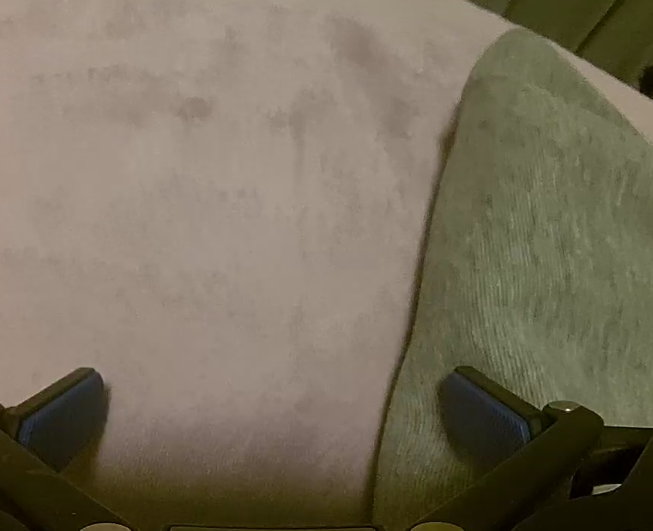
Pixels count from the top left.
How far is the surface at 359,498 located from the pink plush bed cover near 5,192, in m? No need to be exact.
0.17 meters
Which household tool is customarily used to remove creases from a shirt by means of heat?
A clothes iron
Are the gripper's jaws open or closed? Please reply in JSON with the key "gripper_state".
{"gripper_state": "open"}
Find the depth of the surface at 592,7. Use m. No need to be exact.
1.02 meters
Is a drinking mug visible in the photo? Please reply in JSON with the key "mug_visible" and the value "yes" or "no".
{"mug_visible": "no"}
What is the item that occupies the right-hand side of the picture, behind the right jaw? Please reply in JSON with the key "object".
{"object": "grey-green piece of soft fabric with a finely ribbed texture"}
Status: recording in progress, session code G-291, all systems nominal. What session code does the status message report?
The session code reported is G-291.
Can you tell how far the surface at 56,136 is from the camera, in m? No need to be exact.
0.21 meters
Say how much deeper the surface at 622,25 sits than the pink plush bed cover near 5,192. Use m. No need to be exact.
0.87 meters
